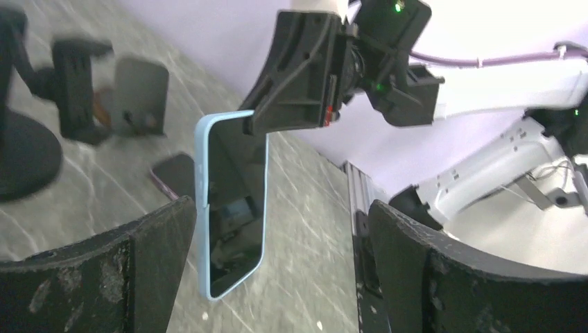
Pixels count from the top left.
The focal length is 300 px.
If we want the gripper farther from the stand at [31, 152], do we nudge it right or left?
Right.
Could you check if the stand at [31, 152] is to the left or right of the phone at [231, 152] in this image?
Left.
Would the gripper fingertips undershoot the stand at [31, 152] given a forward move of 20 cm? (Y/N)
N.
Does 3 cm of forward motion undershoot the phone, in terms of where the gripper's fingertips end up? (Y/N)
Y.
